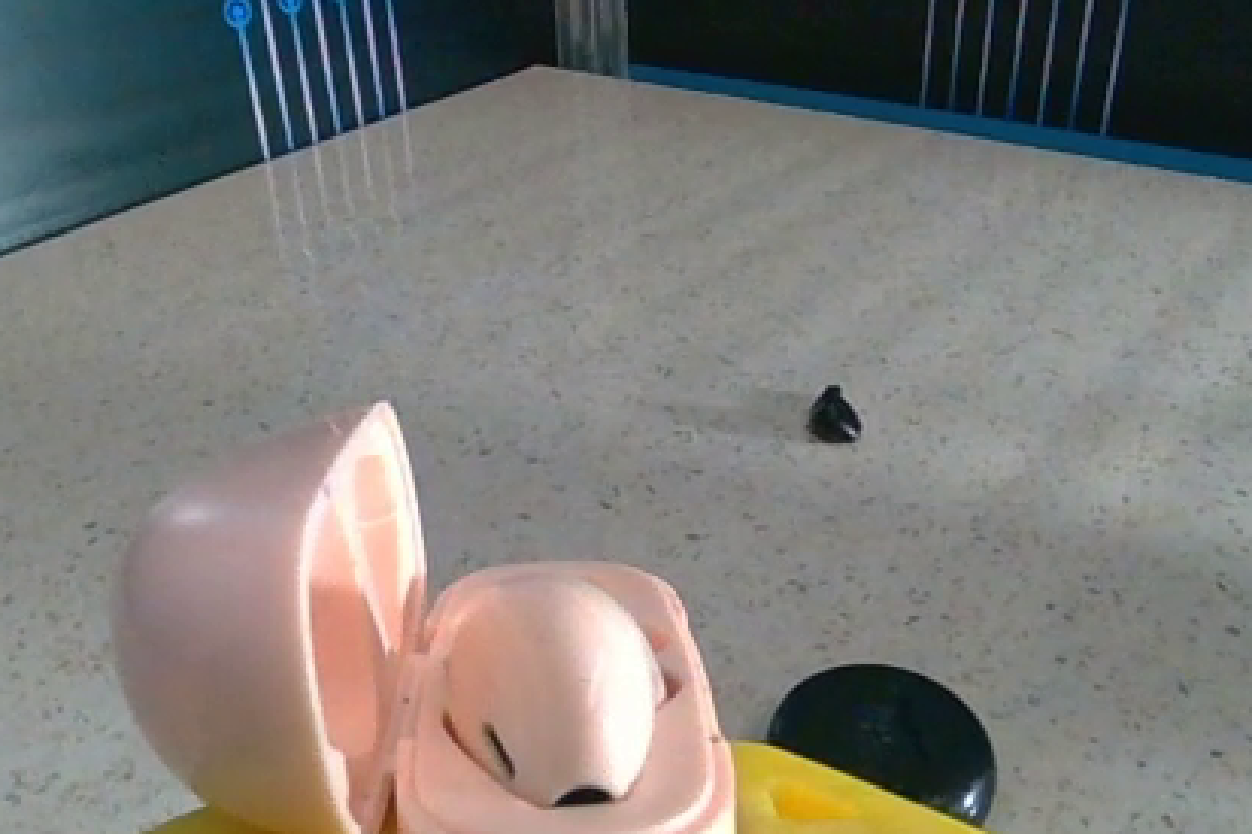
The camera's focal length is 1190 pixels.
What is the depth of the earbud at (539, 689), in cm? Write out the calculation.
Real span ≈ 1.3 cm
Endpoints: (447, 689), (662, 689)
Span in pixels = 662 - 447 = 215 px
Distance from the camera = focal length · real span / span in pixels = 1190 · 1.3 / 215 = 7.2 cm
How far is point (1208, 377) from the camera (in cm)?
41.3
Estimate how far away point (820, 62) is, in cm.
76.8
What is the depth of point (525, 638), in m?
0.072
